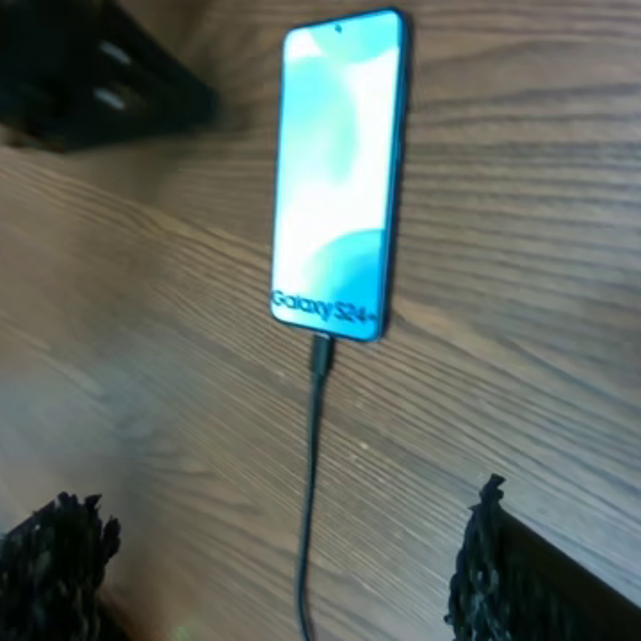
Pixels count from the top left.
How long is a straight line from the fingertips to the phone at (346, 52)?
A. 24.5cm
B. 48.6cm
A.
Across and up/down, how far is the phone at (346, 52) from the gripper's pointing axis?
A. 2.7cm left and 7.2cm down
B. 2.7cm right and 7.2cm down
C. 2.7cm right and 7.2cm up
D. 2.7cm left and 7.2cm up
C.
